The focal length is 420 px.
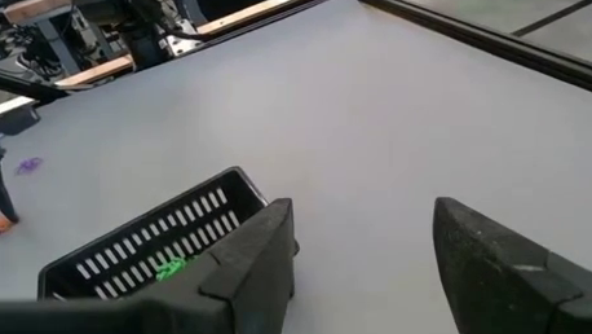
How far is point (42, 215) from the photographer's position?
45.8 cm

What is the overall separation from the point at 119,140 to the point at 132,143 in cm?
2.4

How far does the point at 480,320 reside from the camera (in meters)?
0.081

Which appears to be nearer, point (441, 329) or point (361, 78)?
point (441, 329)

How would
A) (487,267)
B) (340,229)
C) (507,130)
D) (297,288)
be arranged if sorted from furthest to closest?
(507,130) > (340,229) > (297,288) > (487,267)

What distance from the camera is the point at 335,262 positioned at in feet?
1.000

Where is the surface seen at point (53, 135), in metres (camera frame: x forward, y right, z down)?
(0.607, -0.338, -0.045)

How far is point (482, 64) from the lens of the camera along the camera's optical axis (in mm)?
449

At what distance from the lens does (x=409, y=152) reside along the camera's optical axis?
0.373 meters

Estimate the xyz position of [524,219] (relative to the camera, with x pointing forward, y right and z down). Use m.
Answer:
(0.284, 0.160, 0.037)

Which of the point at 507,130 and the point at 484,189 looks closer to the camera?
the point at 484,189

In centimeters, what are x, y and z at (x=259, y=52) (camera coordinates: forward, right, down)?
(64.1, -5.5, -17.5)

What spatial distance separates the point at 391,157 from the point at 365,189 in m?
0.044

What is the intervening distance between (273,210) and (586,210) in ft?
0.893

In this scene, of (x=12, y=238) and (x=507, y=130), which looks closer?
(x=507, y=130)

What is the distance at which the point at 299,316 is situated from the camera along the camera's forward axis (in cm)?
28.1

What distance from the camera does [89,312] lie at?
37 millimetres

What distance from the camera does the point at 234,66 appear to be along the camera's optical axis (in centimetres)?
62.5

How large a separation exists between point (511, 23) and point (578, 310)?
258.2cm

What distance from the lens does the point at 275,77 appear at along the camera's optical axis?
0.562m

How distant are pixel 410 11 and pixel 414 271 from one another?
0.434 m

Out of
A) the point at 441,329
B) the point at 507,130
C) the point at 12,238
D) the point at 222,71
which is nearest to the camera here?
the point at 441,329

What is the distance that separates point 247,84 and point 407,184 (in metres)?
0.298
